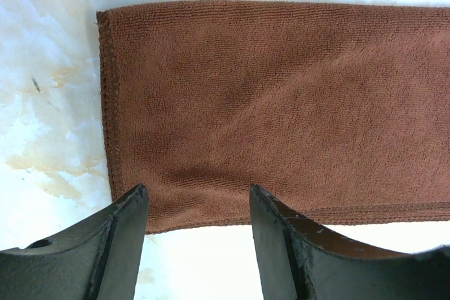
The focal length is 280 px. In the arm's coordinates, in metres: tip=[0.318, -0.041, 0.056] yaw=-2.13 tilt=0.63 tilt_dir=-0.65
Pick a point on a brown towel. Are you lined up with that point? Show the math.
Brown towel: pixel (297, 97)
Spot straight below the gripper: (194, 169)
Offset right in the image ≈ 0.068 m
Offset up in the image ≈ 0.048 m
Image right, in the arm's axes = (cos(yaw), sin(yaw)) = (cos(-2.13), sin(-2.13)) = (-0.531, -0.848)
Image up, in the arm's axes = (-sin(yaw), cos(yaw)) = (0.848, -0.531)
Move = offset right × image right + offset up × image up = 0.068 × (-0.531, -0.848) + 0.048 × (0.848, -0.531) = (0.005, -0.083) m
Goal = tip + move = (0.318, -0.041) + (0.005, -0.083) = (0.323, -0.124) m
Distance to move = √(0.005² + (-0.083)²) = 0.083 m
Lined up (within 0.02 m)? 0.083 ≥ 0.02, so no
